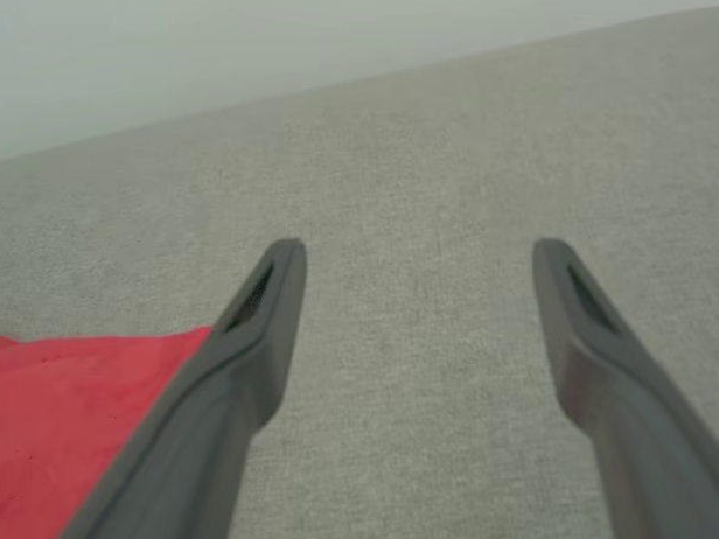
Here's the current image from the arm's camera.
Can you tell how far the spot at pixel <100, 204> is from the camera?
434 mm, roughly.
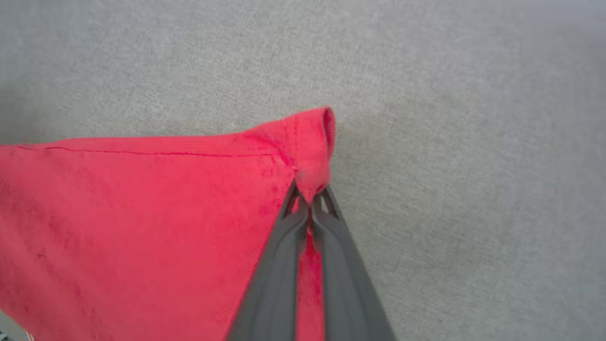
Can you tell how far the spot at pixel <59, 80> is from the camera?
210 mm, roughly.
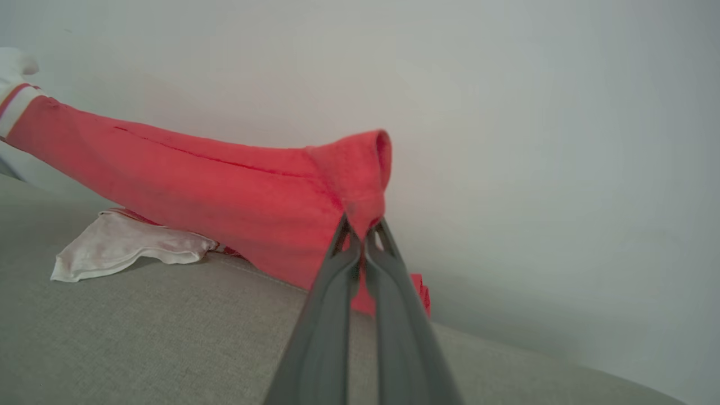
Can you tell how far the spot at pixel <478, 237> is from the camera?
311 mm, roughly.
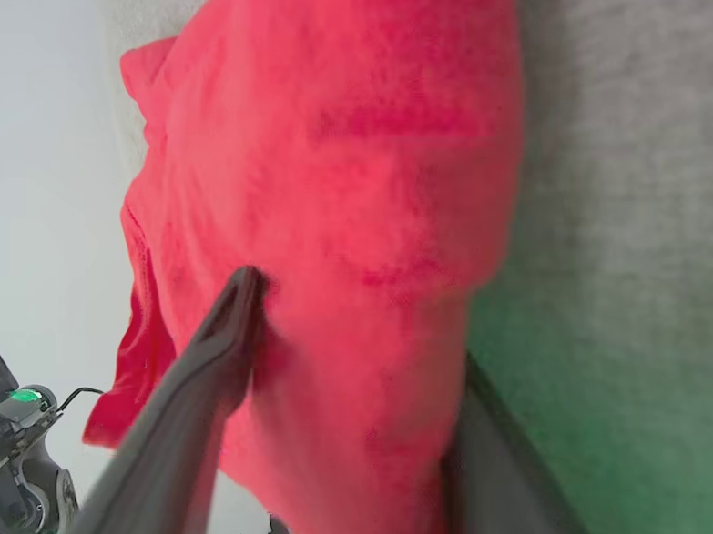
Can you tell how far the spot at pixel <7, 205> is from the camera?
726 mm, roughly.
